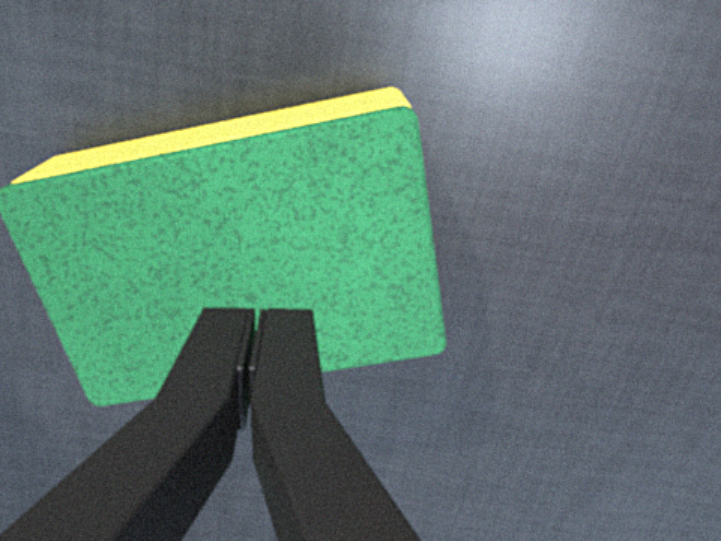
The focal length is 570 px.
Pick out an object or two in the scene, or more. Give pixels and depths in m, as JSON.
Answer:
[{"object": "sponge", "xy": [235, 239], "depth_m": 0.147}]

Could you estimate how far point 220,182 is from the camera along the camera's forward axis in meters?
0.140

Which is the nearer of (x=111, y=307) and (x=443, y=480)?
(x=111, y=307)

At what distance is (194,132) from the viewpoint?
0.158 m

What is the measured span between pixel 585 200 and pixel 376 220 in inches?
3.02

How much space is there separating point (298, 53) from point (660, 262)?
135mm

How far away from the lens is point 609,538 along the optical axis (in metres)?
0.253

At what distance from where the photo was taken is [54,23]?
0.502 ft

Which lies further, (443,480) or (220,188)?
(443,480)

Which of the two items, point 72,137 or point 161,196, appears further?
point 72,137

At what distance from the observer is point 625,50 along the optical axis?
0.165m

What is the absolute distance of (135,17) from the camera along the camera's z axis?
15.4 cm

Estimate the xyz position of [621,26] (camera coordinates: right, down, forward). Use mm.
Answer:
(71, -67, 162)

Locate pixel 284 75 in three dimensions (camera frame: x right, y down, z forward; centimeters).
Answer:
(-2.2, -5.6, 16.3)

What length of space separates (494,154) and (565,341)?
7.5 centimetres

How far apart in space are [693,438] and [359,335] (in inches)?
5.99

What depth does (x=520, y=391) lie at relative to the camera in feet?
0.708

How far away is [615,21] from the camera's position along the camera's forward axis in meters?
0.161
